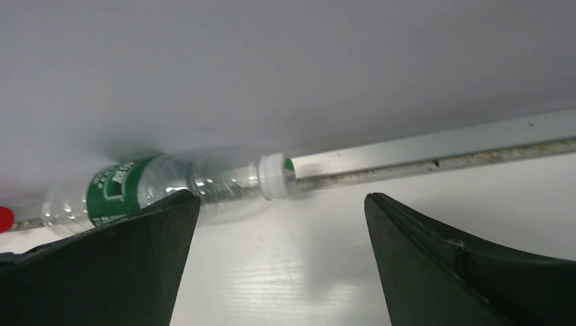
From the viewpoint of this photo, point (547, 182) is 18.3 cm away.
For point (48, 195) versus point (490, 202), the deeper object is point (48, 195).
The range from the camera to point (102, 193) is 22.7 cm.
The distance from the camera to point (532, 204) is 18.2 cm.
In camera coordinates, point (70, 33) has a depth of 12.6 cm.
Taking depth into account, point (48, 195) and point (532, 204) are 37.9 cm apart.
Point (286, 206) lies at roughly 23.8 cm from the camera.
